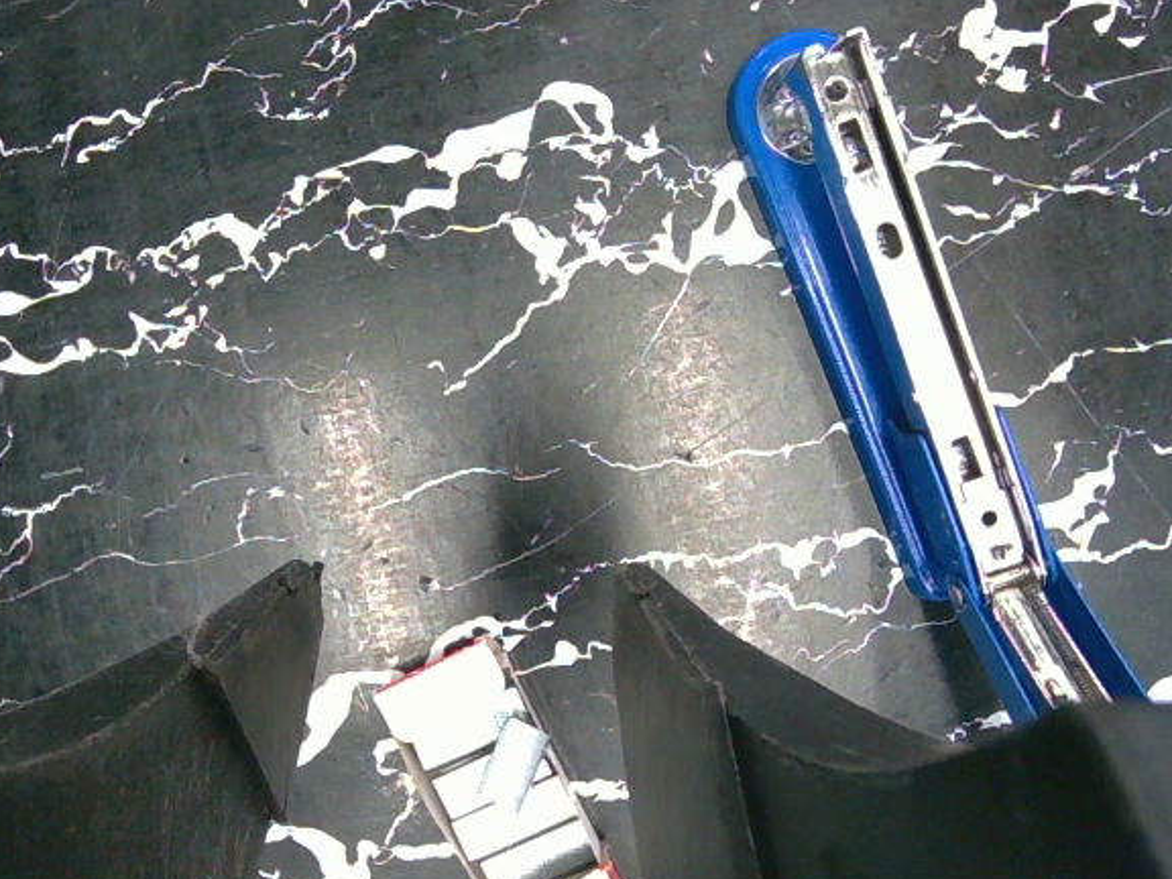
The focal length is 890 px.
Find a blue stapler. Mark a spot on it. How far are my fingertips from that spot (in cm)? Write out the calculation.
Where the fingertips would meet: at (459, 581), depth ≈ 14.9 cm
Blue stapler: at (812, 116), depth ≈ 20.9 cm
Ahead = object depth − fingertip depth = 20.9 − 14.9 = 6.0 cm
Right of the fingertips ≈ 8.1 cm
Down from the fingertips ≈ -10.3 cm
Straight-line distance = √(ahead² + right² + down²) = √(6.0² + 8.1² + (-10.3)²) = 14.4 cm
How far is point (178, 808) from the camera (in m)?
0.084
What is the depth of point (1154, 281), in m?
0.230
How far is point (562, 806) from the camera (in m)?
0.243
